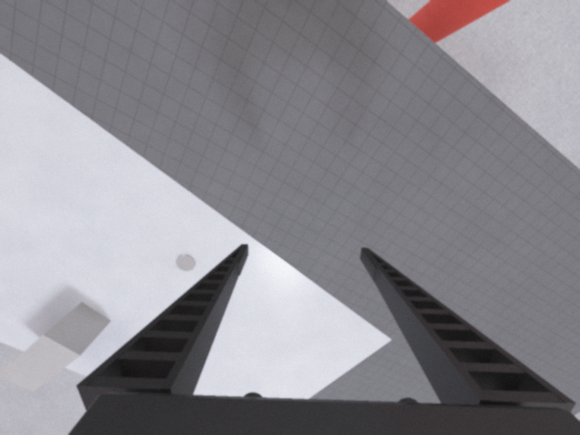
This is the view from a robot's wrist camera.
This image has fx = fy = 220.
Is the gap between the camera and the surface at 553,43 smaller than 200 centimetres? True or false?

true

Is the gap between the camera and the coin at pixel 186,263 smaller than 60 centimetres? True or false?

true

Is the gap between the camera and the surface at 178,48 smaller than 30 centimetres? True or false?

true

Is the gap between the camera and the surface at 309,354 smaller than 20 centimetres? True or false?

false

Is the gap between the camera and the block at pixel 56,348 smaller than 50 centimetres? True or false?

true

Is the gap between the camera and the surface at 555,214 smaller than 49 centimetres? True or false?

true

